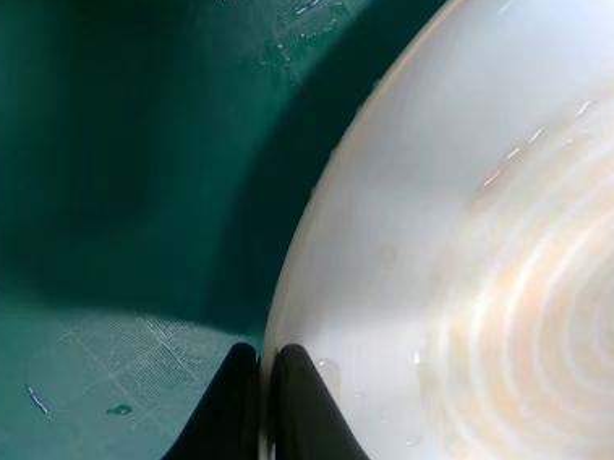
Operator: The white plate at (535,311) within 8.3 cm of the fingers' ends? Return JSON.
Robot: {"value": true}
